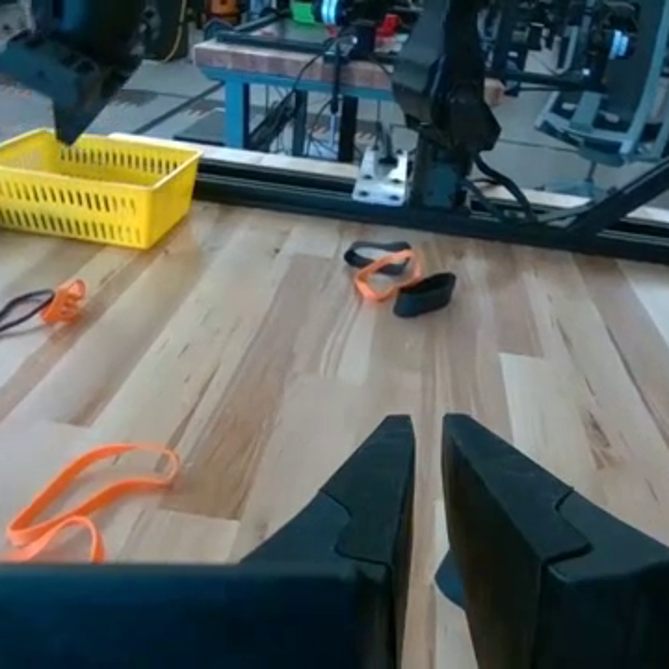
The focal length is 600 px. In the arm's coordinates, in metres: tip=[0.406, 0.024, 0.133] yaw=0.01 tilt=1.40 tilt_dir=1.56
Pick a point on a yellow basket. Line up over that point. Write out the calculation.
Yellow basket: pixel (99, 188)
Going straight down, the gripper lands: below the picture
Gap right in the picture: about -0.213 m
Gap up in the picture: about 0.360 m
Picture right, in the arm's axes = (cos(yaw), sin(yaw)) = (cos(0.01), sin(0.01)) = (1.000, 0.010)
Picture up, in the arm's axes = (-sin(yaw), cos(yaw)) = (-0.010, 1.000)
Move = gap right * picture right + gap up * picture up = -0.213 * (1.000, 0.010) + 0.360 * (-0.010, 1.000) = (-0.217, 0.358) m
Target = tip + move = (0.406, 0.024) + (-0.217, 0.358) = (0.189, 0.382) m
Length of the move = sqrt((-0.217)^2 + 0.358^2) = 0.419 m
Lined up to begin with (within 0.02 m)? 0.419 >= 0.02, so no
